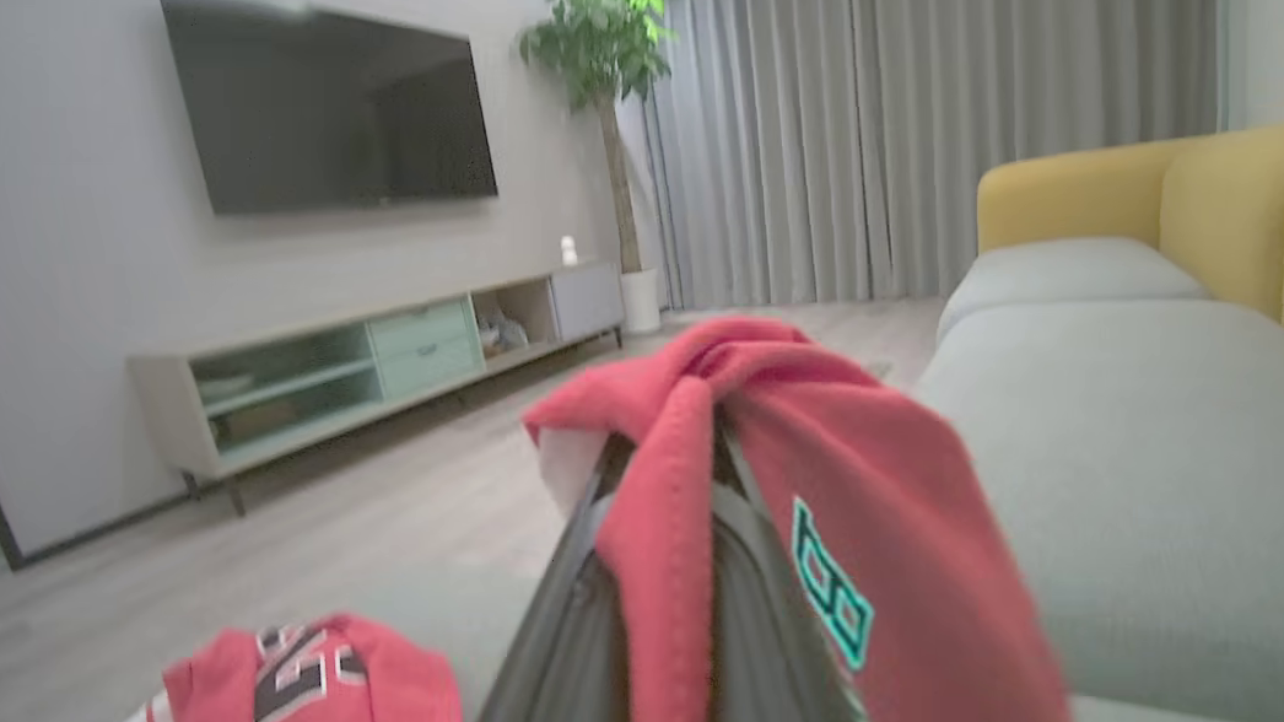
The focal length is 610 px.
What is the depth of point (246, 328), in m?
2.03
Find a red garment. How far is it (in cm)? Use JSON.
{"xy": [323, 689], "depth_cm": 33.3}
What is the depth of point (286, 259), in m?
2.13
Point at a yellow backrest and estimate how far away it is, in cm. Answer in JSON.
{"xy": [1234, 176], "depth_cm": 131.2}
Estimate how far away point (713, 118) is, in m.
3.72
